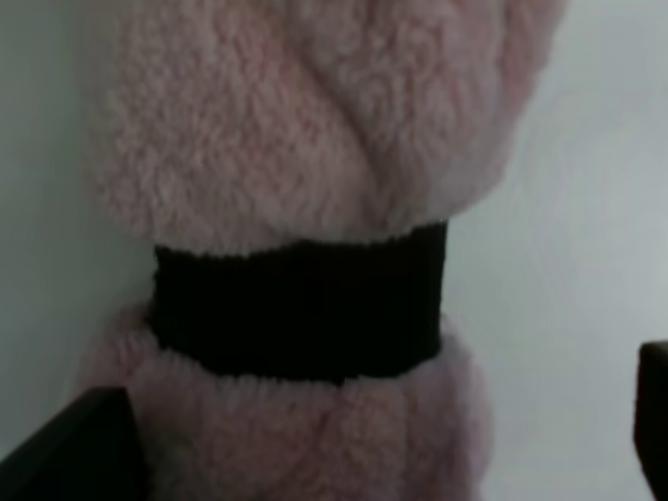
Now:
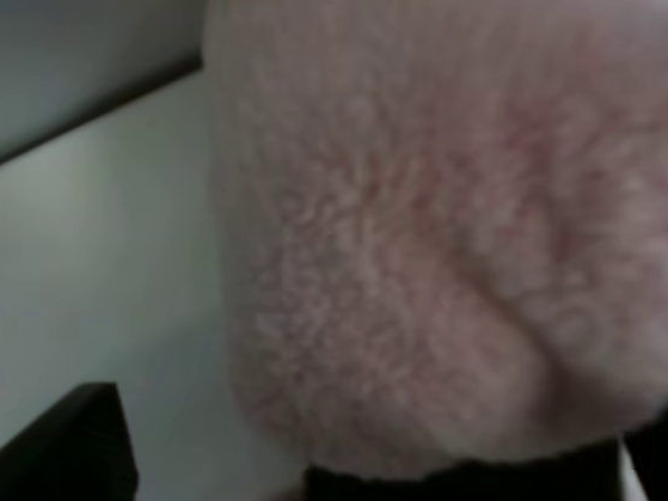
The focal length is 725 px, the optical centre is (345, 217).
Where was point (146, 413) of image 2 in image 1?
out of view
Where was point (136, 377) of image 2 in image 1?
out of view
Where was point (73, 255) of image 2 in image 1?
out of view
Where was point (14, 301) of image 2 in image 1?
out of view
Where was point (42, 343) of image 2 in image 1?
out of view
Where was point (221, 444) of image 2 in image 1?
[69, 254]
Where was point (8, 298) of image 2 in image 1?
out of view
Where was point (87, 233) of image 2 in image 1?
out of view
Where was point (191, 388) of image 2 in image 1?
[43, 198]
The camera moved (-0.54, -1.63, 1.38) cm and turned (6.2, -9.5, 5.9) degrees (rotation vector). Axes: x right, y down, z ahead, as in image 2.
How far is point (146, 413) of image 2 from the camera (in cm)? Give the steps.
In image 1: out of view, so can't triangulate
Depth by eye ≈ 14.9 cm
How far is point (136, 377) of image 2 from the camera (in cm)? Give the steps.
In image 1: out of view, so can't triangulate
Depth by eye ≈ 14.9 cm
